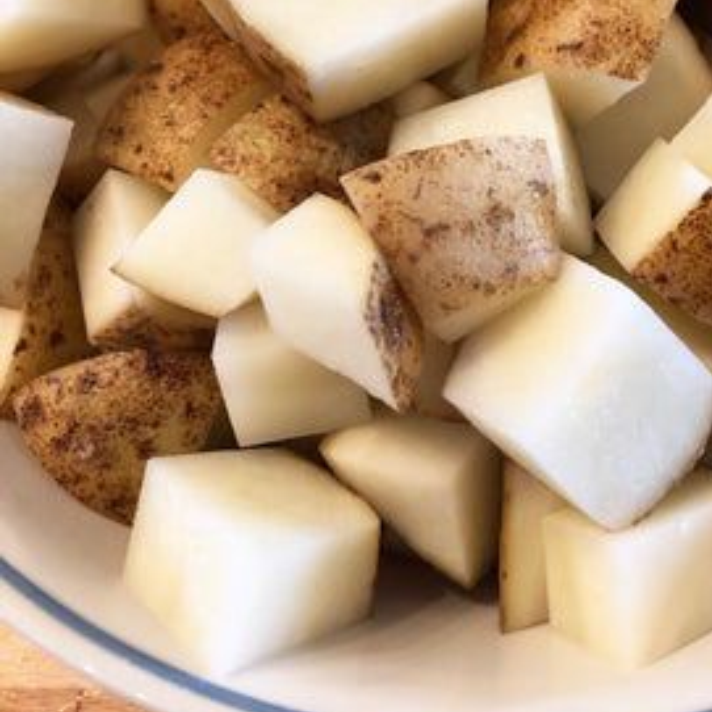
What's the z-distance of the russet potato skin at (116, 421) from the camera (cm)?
27.8
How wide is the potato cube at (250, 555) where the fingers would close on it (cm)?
2.9
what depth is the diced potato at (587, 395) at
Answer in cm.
26.0
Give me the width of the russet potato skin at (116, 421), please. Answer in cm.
2.8
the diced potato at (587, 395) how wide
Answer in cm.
3.3
